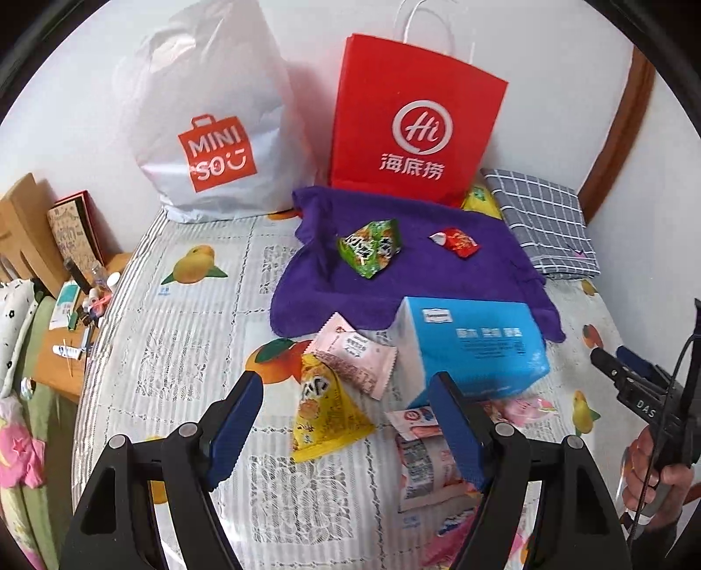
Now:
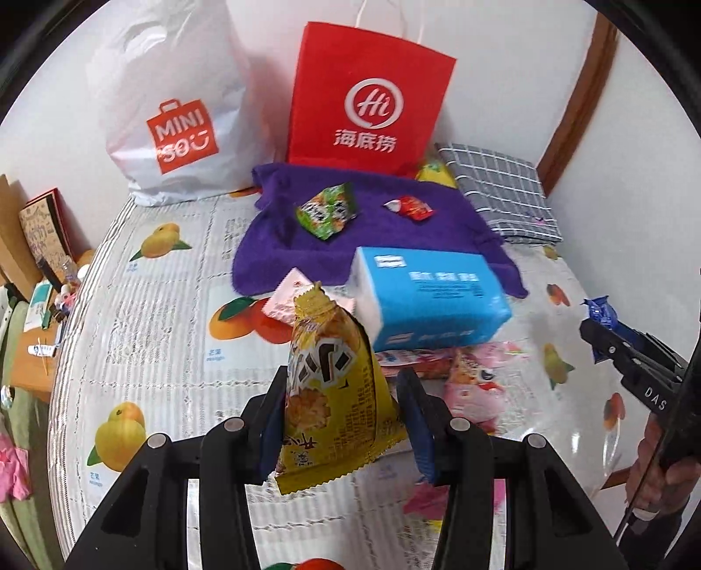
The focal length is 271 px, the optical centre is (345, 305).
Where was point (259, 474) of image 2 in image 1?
on the gripper
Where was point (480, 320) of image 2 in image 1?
[519, 376]
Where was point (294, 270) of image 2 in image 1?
[336, 314]
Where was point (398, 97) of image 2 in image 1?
[447, 122]
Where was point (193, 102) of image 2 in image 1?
[229, 118]
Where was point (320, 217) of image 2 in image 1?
[365, 253]
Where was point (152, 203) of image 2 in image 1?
[186, 220]
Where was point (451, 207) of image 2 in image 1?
[496, 242]
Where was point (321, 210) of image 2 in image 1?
[365, 245]
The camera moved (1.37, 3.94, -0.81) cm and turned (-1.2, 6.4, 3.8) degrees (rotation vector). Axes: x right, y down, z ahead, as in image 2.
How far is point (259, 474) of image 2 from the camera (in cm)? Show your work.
Same point in image 1: it moves with the camera, so can't triangulate
Estimated depth ≈ 6.1 cm
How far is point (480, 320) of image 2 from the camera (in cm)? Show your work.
Same point in image 1: (519, 376)
Lens distortion: too large to triangulate
Estimated depth ≈ 23.5 cm
